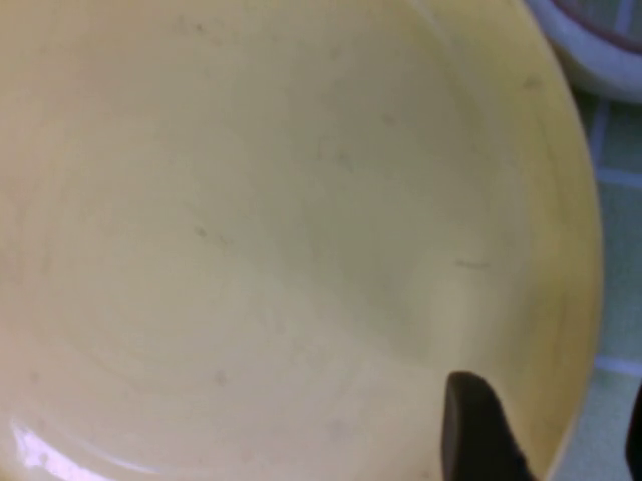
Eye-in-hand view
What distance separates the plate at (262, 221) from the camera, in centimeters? 15.8
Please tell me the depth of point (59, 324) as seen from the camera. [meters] 0.169
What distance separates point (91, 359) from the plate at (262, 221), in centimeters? 6.2
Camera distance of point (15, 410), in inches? 6.8
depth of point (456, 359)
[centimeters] 15.4
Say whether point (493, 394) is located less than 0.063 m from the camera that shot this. No.
